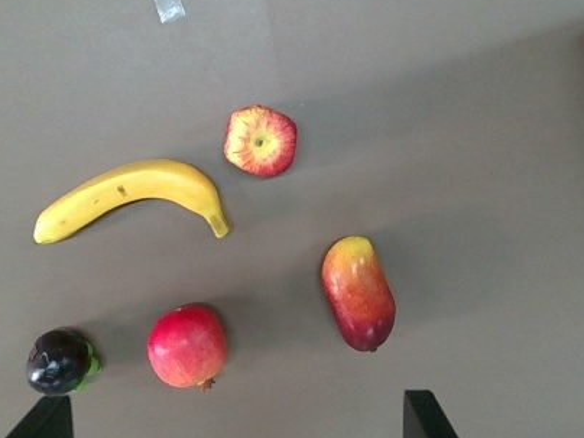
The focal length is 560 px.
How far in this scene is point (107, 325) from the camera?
593 millimetres

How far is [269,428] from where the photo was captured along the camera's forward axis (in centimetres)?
64.0

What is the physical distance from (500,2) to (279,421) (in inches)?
19.86

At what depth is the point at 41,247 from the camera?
0.565m

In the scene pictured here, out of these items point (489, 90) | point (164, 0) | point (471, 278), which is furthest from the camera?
point (471, 278)

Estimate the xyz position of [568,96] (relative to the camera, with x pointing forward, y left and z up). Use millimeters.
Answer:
(584, -289, 129)

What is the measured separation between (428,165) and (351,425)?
0.307 metres

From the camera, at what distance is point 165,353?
0.537m

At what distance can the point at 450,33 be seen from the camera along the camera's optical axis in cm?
55.7

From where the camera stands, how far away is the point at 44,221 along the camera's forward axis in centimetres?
53.5

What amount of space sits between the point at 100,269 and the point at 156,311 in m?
0.073

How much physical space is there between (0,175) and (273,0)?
320 millimetres

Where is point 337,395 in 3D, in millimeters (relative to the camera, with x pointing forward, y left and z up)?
(639, -51, -197)

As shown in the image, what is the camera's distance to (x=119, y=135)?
1.793 feet

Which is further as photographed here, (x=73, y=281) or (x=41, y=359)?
(x=73, y=281)

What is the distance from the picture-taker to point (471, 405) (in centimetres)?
65.9

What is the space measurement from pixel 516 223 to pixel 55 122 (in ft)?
1.609

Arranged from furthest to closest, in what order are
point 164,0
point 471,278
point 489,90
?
point 471,278 → point 489,90 → point 164,0

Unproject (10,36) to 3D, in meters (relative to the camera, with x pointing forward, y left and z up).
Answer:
(0.515, 0.267, 0.173)

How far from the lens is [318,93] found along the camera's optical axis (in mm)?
557

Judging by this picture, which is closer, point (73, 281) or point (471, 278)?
point (73, 281)

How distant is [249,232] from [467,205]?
23.4 cm

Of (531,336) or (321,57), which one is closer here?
(321,57)
